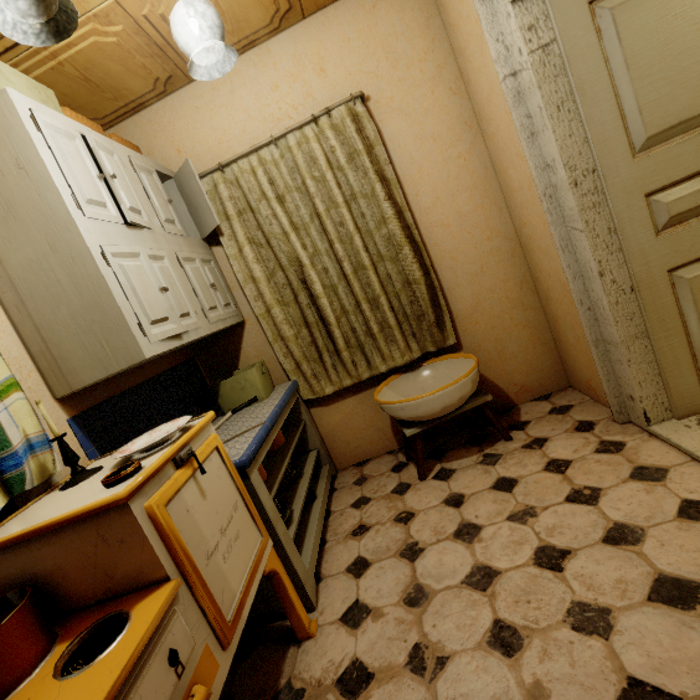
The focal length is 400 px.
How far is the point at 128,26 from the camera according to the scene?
1.97m

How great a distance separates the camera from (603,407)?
8.09ft

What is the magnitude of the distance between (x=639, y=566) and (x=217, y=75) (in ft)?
8.03

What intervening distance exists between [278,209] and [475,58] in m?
1.43

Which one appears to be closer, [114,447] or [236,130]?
[114,447]

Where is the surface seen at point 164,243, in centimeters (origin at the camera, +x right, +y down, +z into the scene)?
(-102, -58, 214)

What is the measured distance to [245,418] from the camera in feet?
7.70

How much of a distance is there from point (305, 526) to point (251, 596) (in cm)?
90

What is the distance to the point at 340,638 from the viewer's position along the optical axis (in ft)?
5.35

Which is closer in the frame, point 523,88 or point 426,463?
point 523,88

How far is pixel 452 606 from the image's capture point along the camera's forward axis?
1572mm

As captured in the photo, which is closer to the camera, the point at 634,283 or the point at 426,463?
the point at 634,283

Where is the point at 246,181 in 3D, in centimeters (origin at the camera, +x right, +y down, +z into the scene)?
(-69, -111, 260)

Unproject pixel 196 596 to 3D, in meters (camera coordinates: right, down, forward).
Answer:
(-0.44, 0.70, 1.12)

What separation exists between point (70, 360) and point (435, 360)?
2.17m

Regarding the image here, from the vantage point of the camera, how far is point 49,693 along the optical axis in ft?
2.72

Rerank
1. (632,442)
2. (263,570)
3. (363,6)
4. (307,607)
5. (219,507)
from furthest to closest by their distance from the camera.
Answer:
(363,6) → (632,442) → (307,607) → (263,570) → (219,507)

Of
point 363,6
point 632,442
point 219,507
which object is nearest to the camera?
point 219,507

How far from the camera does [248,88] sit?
8.54 feet

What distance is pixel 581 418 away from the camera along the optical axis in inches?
96.3

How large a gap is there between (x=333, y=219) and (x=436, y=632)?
2.30 m

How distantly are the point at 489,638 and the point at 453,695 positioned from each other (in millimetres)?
222

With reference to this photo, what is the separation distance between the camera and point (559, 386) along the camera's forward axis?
2.90m
